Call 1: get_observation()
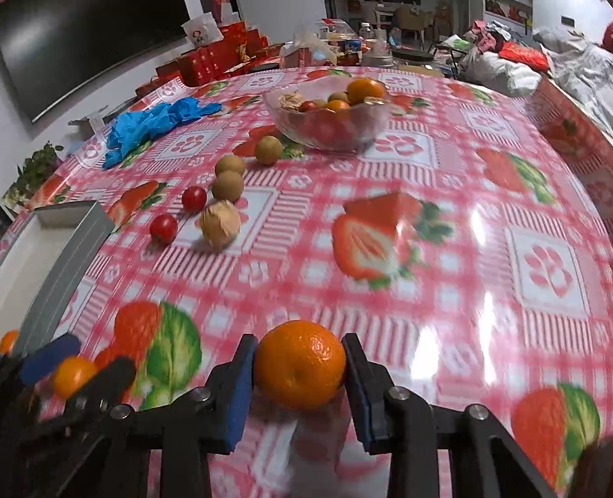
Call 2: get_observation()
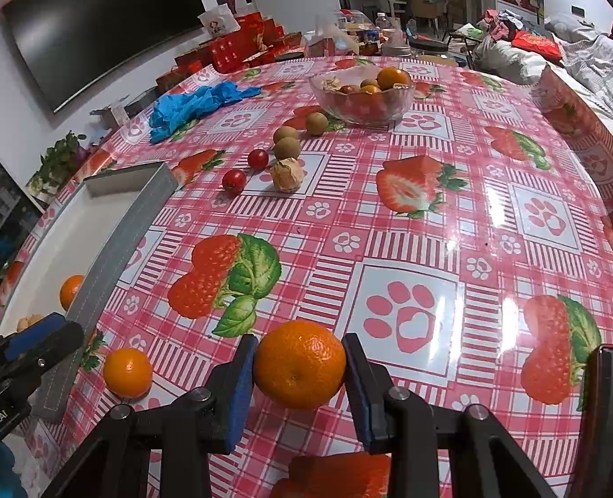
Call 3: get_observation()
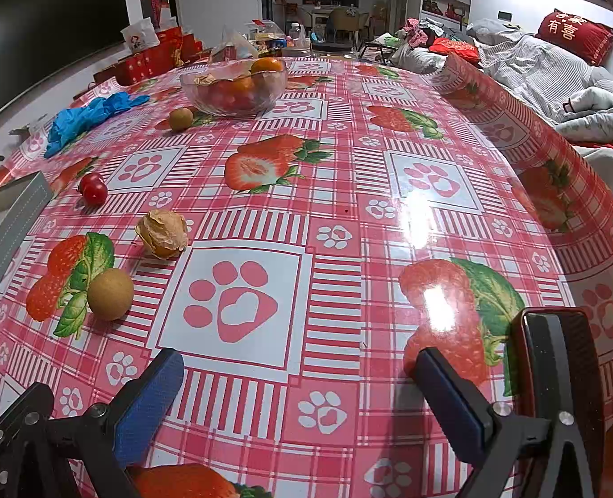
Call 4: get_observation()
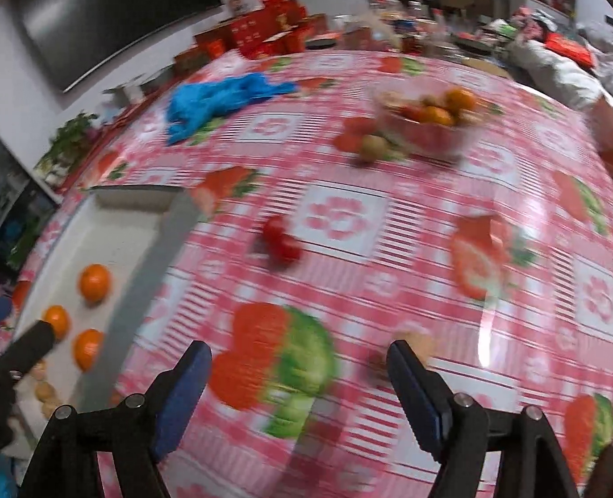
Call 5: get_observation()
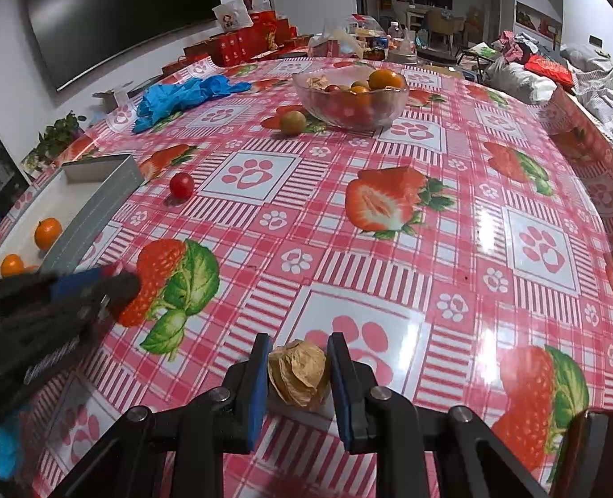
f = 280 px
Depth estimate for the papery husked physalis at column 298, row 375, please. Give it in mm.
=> Approx. 95 millimeters.
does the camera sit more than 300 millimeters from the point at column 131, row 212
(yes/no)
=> No.
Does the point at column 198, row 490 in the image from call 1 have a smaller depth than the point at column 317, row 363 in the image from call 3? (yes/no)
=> Yes.
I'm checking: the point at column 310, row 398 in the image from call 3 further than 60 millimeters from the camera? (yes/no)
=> Yes.
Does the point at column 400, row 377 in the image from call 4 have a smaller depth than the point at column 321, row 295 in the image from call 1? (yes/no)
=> Yes.
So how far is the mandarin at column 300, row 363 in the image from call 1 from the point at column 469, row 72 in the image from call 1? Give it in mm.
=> Approx. 2576 millimeters.
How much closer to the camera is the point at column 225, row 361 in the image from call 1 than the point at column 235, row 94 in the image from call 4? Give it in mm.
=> 226 millimeters.
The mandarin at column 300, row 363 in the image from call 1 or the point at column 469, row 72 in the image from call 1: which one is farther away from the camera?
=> The point at column 469, row 72 in the image from call 1.
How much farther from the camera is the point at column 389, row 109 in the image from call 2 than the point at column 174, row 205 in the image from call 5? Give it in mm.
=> 41 millimeters.
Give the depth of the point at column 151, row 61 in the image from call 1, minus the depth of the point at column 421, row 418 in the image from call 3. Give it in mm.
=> 1605 millimeters.
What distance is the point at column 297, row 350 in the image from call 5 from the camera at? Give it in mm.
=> Approx. 102 millimeters.
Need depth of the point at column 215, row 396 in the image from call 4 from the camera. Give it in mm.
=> Approx. 154 millimeters.
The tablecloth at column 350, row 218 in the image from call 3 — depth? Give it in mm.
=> Approx. 166 millimeters.
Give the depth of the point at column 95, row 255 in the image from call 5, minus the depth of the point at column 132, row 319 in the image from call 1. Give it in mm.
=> 37 millimeters.
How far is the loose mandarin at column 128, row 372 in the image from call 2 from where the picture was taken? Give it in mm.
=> Approx. 132 millimeters.
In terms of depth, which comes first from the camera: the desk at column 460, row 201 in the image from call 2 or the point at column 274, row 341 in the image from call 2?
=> The point at column 274, row 341 in the image from call 2.
